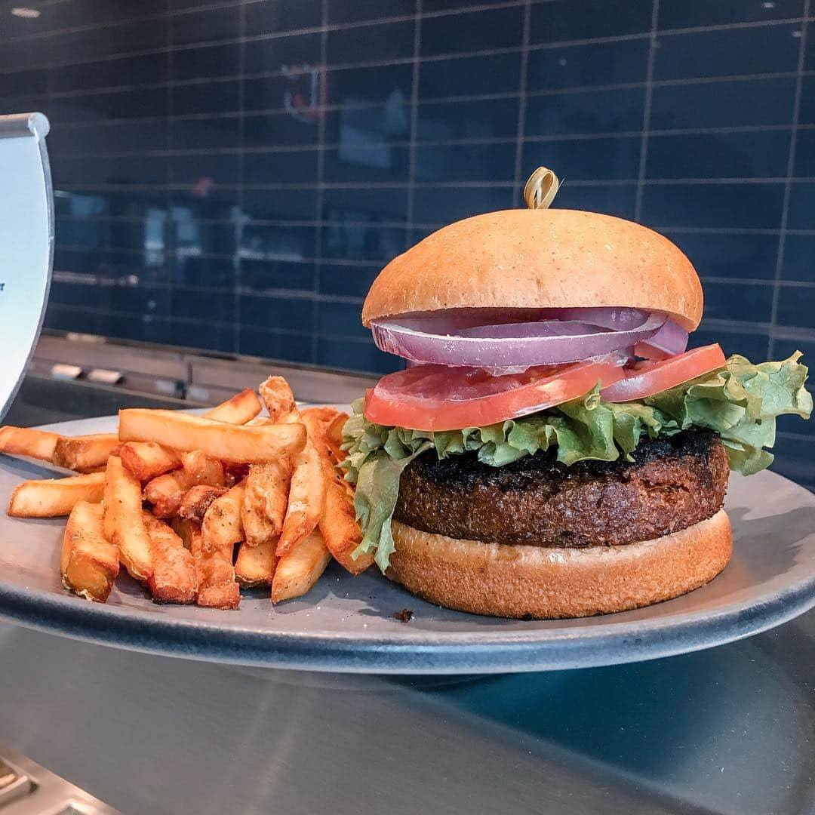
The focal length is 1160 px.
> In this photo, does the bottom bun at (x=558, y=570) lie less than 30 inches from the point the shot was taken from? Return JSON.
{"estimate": true}
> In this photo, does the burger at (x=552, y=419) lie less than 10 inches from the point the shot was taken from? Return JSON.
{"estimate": false}
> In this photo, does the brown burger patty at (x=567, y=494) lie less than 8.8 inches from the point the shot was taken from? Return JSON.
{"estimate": false}
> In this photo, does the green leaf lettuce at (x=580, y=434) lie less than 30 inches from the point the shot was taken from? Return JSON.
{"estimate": true}
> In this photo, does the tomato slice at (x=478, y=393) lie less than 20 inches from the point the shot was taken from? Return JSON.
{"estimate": true}
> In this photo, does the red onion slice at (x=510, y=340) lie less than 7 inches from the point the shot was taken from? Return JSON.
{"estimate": false}
